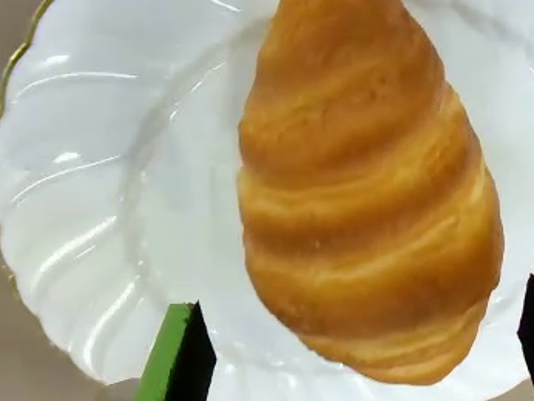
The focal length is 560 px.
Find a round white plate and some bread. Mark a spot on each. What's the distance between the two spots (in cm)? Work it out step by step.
Round white plate: at (113, 148), depth ≈ 14.0 cm
Bread: at (371, 207), depth ≈ 12.2 cm
Difference across the image ≈ 6.7 cm
Depth difference = 14.0 - 12.2 = 1.8 cm
Straight-line distance = √(difference across the image² + depth difference²) = √(6.7² + 1.8²) = 6.9 cm
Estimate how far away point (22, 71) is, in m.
0.124
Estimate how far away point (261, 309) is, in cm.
18.1
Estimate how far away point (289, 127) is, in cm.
12.2
